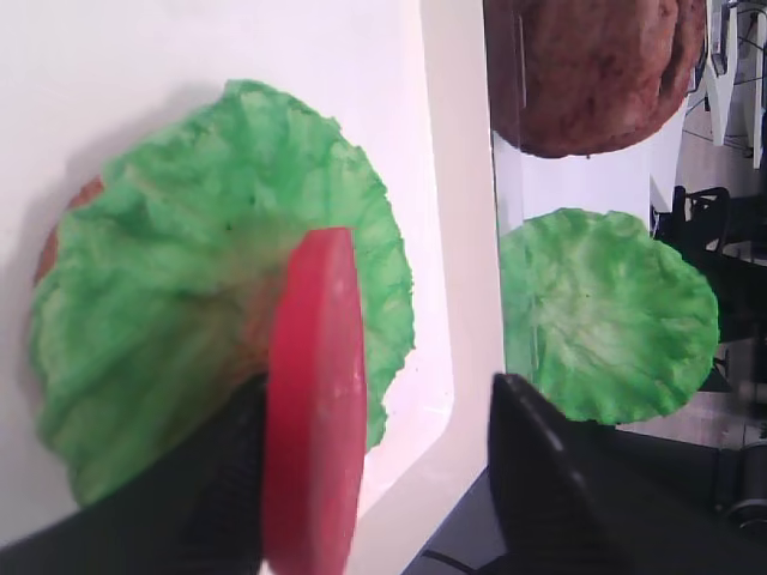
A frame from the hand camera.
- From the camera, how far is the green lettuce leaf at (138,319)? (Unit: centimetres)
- Approx. 12.1 cm
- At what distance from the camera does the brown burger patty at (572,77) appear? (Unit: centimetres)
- Approx. 23.8 cm
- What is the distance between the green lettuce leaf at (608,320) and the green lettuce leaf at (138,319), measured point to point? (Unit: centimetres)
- Approx. 23.4 cm
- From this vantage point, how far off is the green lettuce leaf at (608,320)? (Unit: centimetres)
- Approx. 29.0 cm
